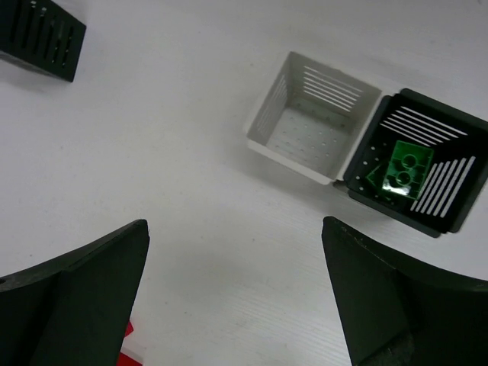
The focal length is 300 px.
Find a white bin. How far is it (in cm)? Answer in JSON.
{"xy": [309, 121], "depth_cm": 32.4}
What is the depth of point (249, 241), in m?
0.337
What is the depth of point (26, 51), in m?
0.312
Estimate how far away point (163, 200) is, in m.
0.356
